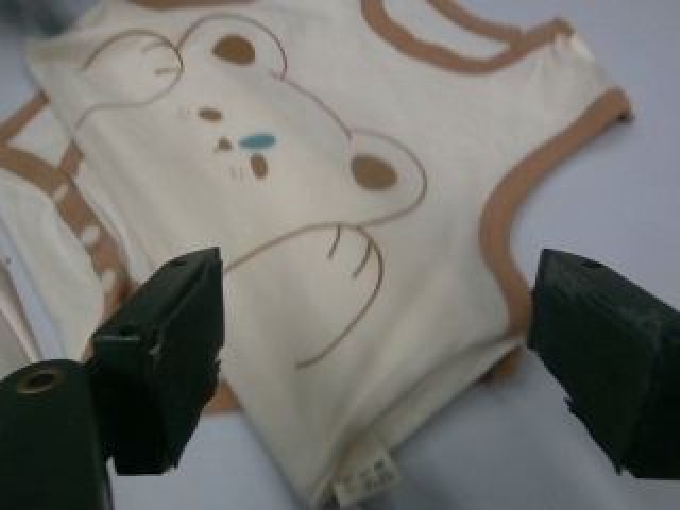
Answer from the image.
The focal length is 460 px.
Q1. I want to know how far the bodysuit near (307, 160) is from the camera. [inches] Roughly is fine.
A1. roughly 8 inches

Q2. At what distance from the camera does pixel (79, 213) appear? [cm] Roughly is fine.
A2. roughly 20 centimetres

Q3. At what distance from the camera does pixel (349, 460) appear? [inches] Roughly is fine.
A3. roughly 6 inches

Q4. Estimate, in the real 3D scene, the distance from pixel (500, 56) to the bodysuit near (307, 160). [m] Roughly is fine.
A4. roughly 0.12 metres

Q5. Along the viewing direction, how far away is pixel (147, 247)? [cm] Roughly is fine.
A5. roughly 19 centimetres

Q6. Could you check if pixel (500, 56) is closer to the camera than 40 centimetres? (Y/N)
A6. Y

